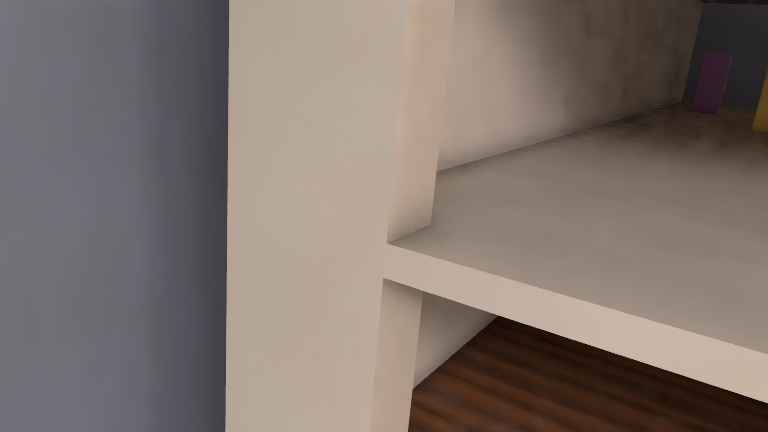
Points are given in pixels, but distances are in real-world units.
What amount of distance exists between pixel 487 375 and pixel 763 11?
266.0 centimetres

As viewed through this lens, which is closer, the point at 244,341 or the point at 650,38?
the point at 244,341

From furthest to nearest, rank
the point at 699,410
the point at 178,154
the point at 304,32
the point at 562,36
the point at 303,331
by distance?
1. the point at 562,36
2. the point at 699,410
3. the point at 178,154
4. the point at 303,331
5. the point at 304,32

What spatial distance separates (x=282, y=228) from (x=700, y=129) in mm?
1305

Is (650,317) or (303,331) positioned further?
(303,331)

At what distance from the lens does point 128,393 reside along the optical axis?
656 mm

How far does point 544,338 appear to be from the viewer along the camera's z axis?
0.98m

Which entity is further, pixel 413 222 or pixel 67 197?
pixel 67 197

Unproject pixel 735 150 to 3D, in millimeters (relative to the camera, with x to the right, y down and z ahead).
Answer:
(669, -125, 1138)

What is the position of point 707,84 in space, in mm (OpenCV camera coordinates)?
(1072, -436, 1981)

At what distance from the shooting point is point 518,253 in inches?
17.89

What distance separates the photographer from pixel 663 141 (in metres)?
1.18

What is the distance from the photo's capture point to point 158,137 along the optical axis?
615 mm

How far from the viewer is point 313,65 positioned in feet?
1.50

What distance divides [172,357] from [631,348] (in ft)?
1.72

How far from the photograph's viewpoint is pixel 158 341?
0.68 m

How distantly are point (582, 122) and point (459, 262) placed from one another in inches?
36.10

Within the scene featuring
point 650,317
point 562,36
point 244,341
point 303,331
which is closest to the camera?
point 650,317

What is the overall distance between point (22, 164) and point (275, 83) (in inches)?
9.05

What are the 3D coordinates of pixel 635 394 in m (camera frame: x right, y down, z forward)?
(0.353, 0.250, 0.839)

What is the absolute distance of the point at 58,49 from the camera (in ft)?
1.68

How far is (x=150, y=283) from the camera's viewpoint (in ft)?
2.12

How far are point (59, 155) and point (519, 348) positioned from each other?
2.290ft
